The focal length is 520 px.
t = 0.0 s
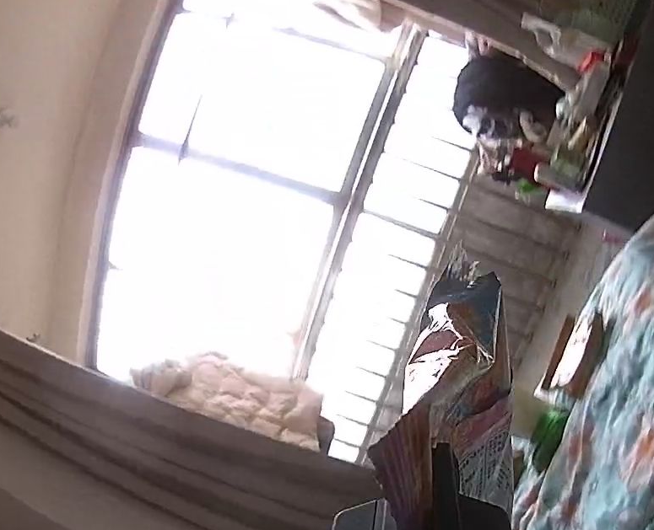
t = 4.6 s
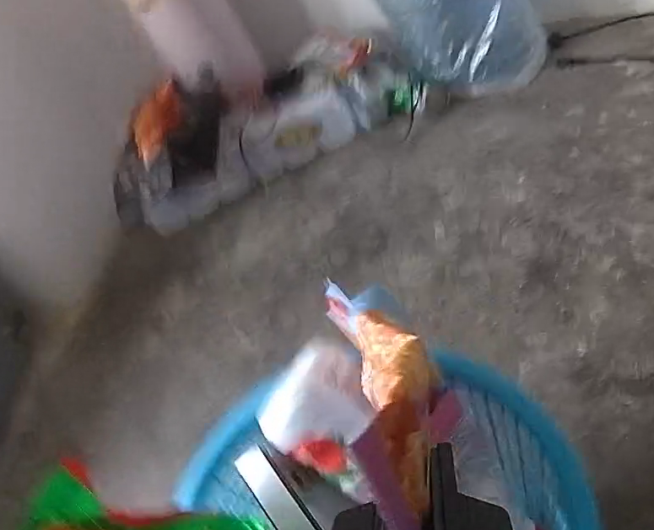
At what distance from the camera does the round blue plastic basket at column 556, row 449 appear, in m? 0.21 metres.
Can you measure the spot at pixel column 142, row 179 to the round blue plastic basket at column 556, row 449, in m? 0.83 metres.
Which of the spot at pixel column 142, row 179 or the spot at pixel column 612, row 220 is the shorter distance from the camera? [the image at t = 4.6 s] The spot at pixel column 612, row 220.
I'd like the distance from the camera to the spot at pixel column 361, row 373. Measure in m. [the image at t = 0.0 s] 2.67 metres.
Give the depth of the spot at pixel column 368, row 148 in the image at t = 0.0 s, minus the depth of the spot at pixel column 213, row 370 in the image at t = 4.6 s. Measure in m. 1.76 metres.
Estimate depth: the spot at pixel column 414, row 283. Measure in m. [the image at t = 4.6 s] 0.62 metres.
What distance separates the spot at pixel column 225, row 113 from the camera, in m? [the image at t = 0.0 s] 2.72 metres.
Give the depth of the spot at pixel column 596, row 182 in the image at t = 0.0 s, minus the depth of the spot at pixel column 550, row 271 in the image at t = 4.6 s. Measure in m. 0.45 metres.
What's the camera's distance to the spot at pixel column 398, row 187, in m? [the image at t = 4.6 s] 0.77 metres.
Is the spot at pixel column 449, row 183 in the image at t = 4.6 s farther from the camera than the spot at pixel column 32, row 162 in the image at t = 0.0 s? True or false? False.
